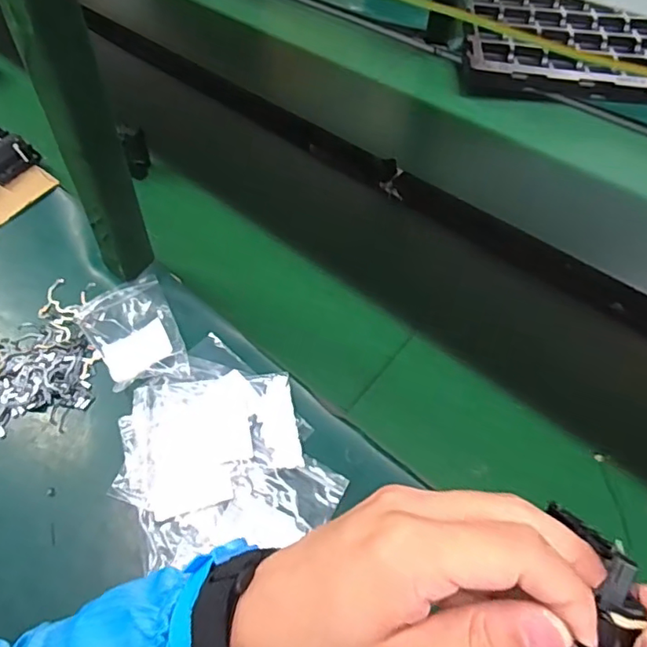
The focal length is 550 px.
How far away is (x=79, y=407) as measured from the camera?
53.0cm

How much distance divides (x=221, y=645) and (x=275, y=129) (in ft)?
2.264

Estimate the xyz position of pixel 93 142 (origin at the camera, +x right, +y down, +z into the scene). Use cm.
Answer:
(-20.1, -15.8, 45.0)

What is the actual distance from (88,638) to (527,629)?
21.9cm

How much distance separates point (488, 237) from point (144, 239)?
0.427 metres

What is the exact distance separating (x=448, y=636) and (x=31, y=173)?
71.4 centimetres

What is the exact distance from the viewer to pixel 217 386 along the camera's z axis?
540mm

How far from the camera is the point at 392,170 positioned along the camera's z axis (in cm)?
75.0

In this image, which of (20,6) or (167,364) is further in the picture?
(167,364)

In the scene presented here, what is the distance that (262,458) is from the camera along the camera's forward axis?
0.506 m

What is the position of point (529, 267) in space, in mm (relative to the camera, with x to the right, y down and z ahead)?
(249, -71, 697)

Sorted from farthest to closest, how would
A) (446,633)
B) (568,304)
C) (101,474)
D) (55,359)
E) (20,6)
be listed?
(568,304) → (55,359) → (101,474) → (20,6) → (446,633)

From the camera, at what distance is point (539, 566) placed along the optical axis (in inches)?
8.29

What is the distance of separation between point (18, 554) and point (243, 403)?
9.00 inches

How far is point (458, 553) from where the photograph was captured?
215mm

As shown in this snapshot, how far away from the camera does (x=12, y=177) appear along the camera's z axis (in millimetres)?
682

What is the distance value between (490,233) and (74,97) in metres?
0.515

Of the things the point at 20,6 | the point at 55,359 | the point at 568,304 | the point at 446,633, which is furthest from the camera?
the point at 568,304

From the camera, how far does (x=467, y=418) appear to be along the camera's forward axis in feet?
1.836

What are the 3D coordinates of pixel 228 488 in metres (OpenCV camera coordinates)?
(-0.085, 0.144, 0.489)

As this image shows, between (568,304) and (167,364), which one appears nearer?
(167,364)

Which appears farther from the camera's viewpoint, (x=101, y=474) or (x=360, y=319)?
(x=360, y=319)

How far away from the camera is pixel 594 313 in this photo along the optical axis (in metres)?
0.674
